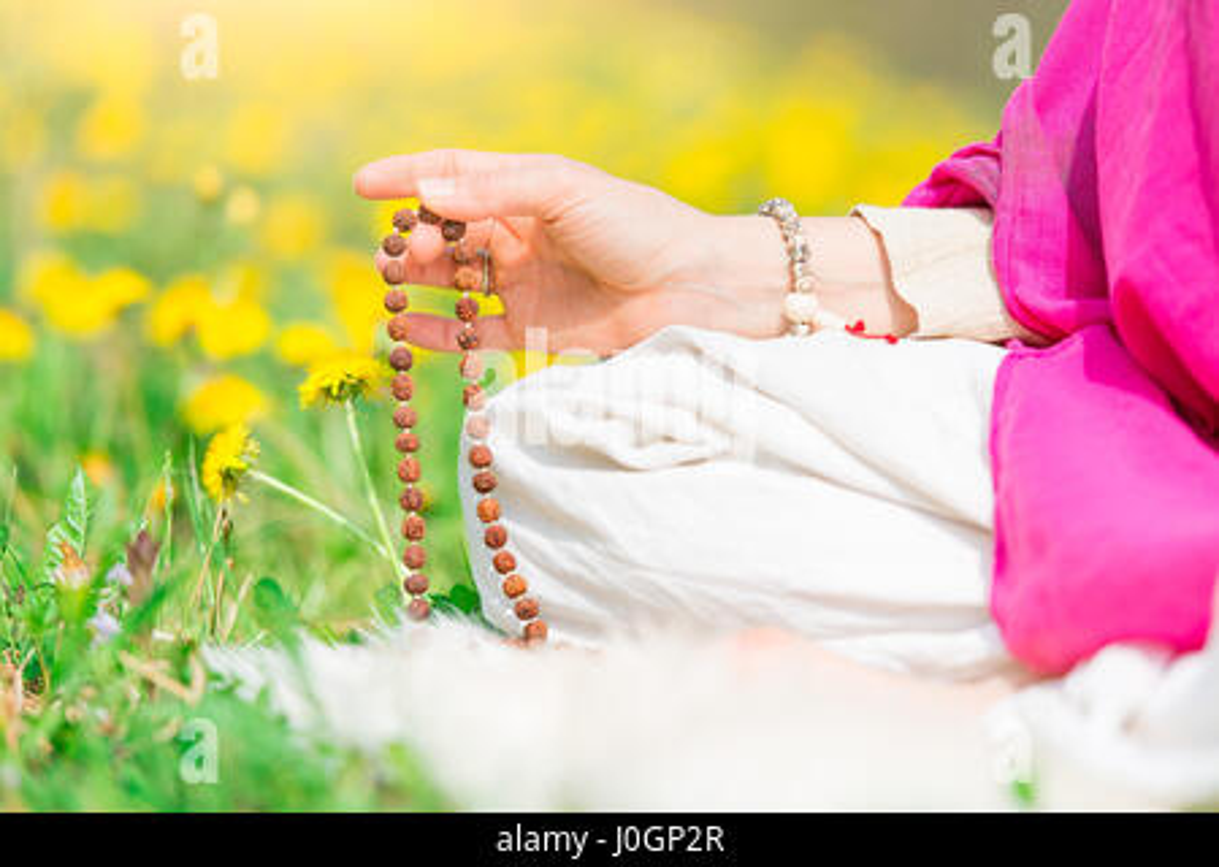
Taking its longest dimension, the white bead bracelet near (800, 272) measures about 6.3 centimetres.
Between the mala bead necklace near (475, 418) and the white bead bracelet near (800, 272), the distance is 18.3 centimetres.
